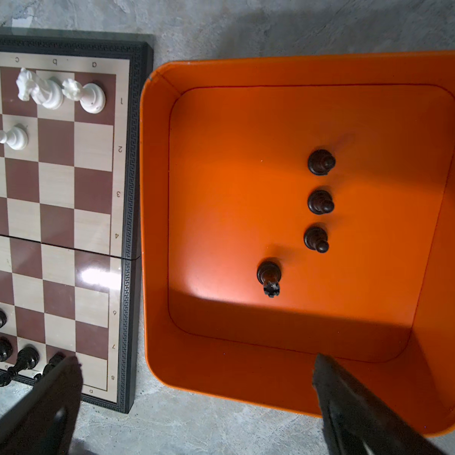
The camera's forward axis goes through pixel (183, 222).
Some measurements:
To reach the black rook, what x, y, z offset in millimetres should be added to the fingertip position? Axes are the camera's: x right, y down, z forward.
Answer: (52, -16, 87)
